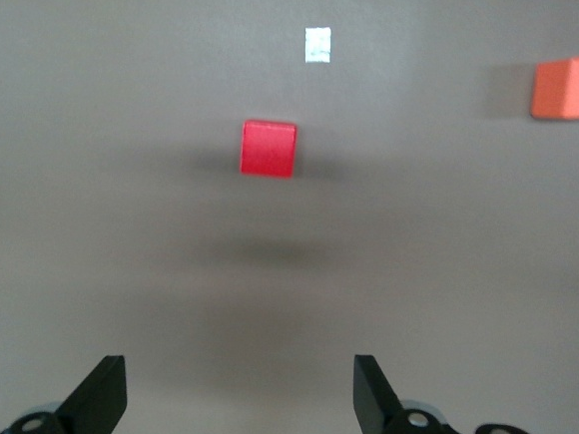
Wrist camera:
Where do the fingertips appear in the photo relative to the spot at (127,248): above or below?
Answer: below
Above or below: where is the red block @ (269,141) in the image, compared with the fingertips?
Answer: above
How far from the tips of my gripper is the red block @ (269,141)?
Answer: 23.3 centimeters
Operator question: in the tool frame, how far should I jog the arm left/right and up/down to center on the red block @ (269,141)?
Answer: 1.4 centimeters to the right and 11.5 centimeters up
